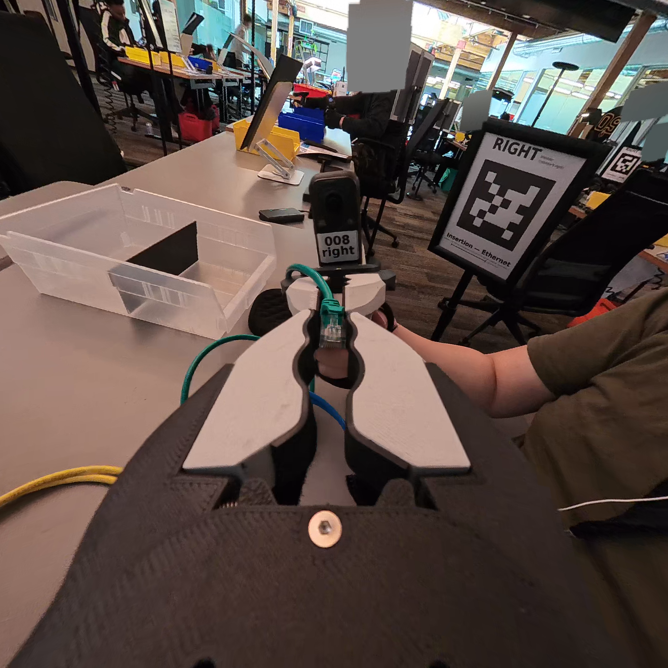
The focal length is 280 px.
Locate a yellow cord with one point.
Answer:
(54,482)

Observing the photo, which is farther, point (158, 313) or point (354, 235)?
point (158, 313)

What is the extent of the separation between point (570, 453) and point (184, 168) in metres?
1.280

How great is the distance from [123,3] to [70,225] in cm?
483.9

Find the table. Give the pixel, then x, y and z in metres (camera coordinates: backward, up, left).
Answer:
[90, 379], at (-0.320, -0.052, 0.278)

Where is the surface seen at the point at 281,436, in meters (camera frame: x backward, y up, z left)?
(-0.070, -0.026, 0.013)

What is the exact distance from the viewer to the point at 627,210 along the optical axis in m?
1.057

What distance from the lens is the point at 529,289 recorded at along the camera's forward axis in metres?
1.367

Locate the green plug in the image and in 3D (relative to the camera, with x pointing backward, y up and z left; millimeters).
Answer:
[331, 324], at (-140, 5, 1)

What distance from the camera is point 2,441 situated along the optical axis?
0.850 ft

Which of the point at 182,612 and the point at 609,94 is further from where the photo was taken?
the point at 609,94

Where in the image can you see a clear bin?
[144,260]

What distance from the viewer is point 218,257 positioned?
0.532 meters

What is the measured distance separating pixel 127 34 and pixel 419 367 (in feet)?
17.046

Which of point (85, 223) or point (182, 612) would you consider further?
point (85, 223)

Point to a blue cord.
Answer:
(327, 406)

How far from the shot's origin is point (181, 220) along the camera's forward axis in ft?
1.636

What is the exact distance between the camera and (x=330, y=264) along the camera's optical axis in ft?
0.945

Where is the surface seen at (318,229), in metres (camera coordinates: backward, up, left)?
(-0.267, 0.100, 0.015)

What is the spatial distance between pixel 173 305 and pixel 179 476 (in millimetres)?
357

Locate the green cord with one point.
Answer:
[319,279]

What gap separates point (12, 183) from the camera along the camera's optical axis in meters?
1.631

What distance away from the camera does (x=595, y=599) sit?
23.8 centimetres
